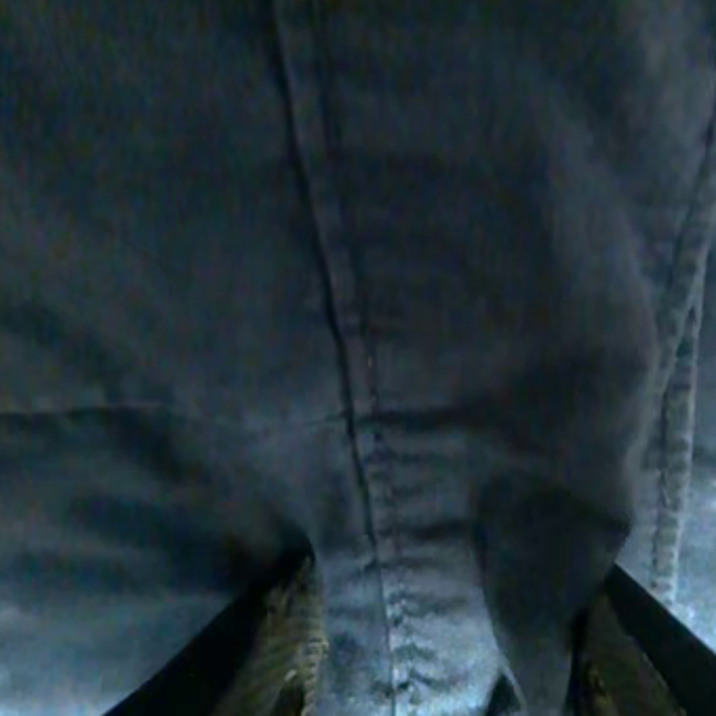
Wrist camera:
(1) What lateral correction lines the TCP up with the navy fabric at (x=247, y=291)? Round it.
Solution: left 2cm
